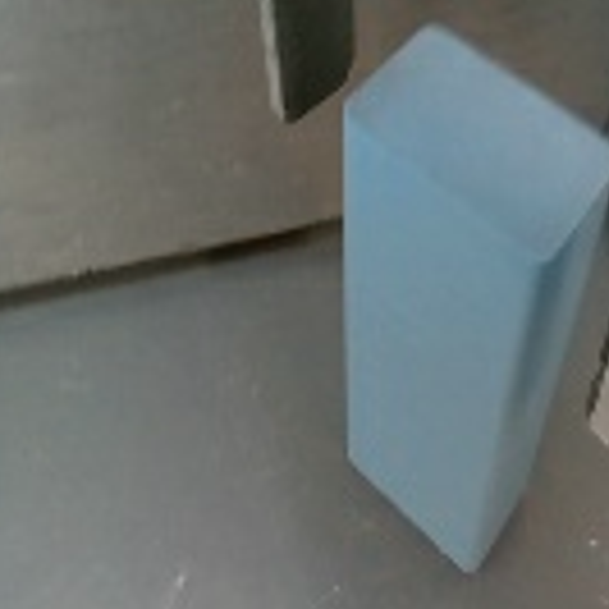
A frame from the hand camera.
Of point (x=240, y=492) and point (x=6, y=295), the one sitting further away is point (x=6, y=295).
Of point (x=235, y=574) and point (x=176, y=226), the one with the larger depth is point (x=176, y=226).
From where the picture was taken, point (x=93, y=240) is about twenty-five centimetres away.
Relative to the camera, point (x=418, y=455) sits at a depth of nineteen centimetres.
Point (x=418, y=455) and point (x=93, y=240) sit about thirteen centimetres from each other.
